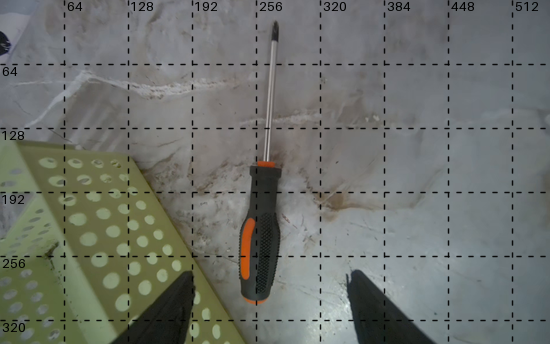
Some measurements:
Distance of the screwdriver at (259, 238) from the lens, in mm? 140mm
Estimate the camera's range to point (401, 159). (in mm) 139mm
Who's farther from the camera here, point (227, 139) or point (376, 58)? point (227, 139)
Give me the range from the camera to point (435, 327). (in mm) 139mm
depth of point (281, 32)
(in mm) 155mm
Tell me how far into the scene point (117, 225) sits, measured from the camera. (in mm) 144mm
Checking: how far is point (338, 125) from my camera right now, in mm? 148mm
